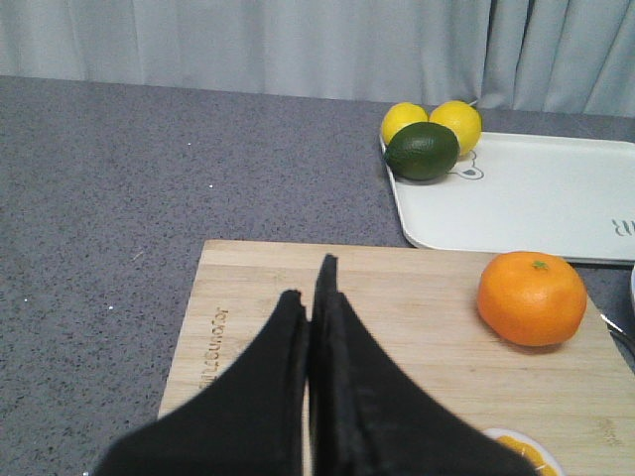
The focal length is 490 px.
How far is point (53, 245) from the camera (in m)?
0.44
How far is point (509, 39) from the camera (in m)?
0.72
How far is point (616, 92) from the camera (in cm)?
78.3
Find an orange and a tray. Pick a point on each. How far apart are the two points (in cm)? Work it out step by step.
Orange: at (532, 293), depth ≈ 33.7 cm
Tray: at (557, 195), depth ≈ 57.0 cm
Difference in the image plane ≈ 15.1 cm
Depth difference = 57.0 − 33.7 = 23.3 cm
Total distance = √(difference in the image plane² + depth difference²) = √(15.1² + 23.3²) = 27.8 cm
